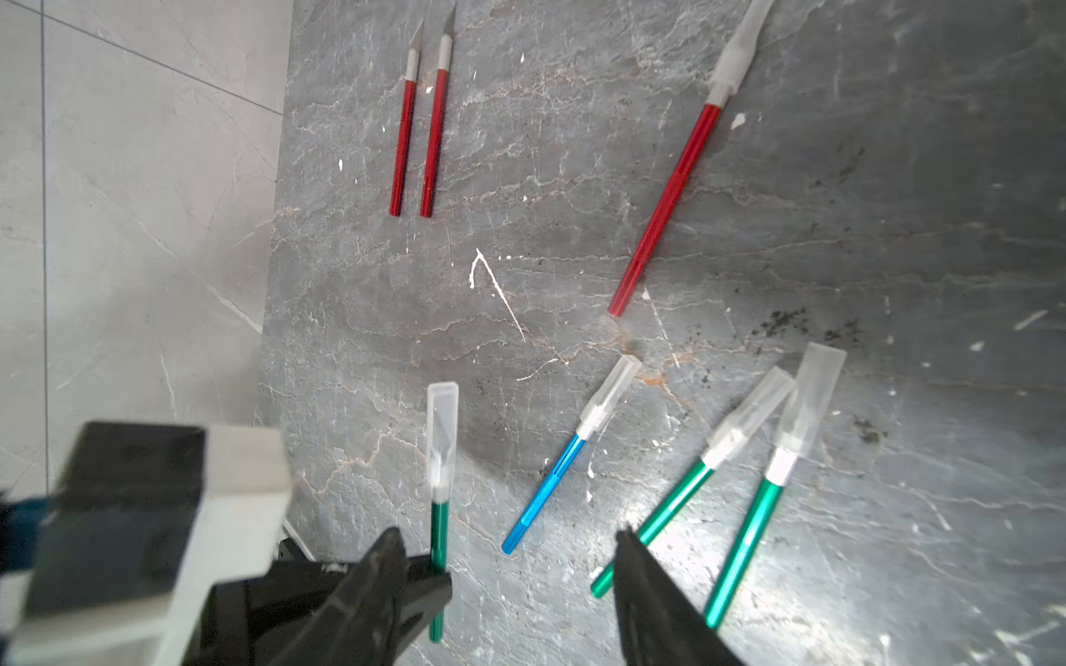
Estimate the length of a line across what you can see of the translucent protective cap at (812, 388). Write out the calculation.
Actual span ≈ 3.9 cm
Edges: (790, 450), (828, 346)
Apparent span = √((828 - 790)² + (450 - 346)²) = 111 px
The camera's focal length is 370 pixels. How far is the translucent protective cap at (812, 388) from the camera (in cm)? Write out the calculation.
Distance = focal length · actual span / apparent span = 370 · 3.9 / 111 = 13.0 cm
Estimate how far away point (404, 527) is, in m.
0.304
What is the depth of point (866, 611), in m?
0.138
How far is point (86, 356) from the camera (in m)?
0.422
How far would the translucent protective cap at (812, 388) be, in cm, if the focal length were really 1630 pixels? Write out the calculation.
Distance = focal length · actual span / apparent span = 1630 · 3.9 / 111 = 57.3 cm
